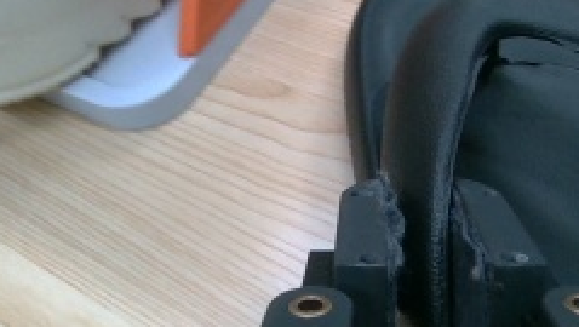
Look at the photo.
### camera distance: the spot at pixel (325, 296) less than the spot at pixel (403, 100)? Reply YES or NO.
YES

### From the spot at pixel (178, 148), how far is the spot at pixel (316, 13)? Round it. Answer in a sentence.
I get 0.08 meters.

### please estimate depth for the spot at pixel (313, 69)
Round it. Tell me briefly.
0.20 meters, roughly.

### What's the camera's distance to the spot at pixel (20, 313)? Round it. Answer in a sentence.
It's about 0.17 meters away.

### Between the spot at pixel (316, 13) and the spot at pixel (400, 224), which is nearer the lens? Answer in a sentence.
The closer one is the spot at pixel (400, 224).

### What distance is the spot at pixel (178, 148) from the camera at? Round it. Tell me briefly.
Depth: 0.19 meters.

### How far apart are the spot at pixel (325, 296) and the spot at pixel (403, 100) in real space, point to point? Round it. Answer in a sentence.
They're about 0.06 meters apart.

